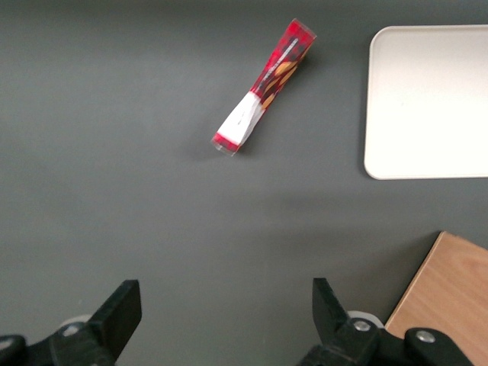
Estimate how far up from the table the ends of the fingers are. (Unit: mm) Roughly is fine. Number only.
399

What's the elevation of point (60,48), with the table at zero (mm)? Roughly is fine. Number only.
0

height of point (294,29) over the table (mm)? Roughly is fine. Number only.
106

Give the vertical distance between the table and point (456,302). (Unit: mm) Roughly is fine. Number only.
113

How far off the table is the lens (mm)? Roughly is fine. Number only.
550

